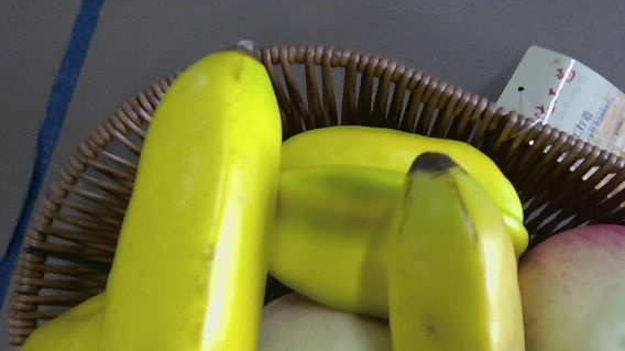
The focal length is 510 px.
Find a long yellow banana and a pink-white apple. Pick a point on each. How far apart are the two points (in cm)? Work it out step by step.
Long yellow banana: at (456, 320), depth ≈ 12.7 cm
Pink-white apple: at (612, 295), depth ≈ 15.7 cm
Offset in the image plane ≈ 5.4 cm
Depth offset = 15.7 − 12.7 = 3.0 cm
Straight-line distance = √(offset in the image plane² + depth offset²) = √(5.4² + 3.0²) = 6.2 cm
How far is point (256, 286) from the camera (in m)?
0.142
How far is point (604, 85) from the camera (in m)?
0.218
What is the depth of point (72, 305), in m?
0.212
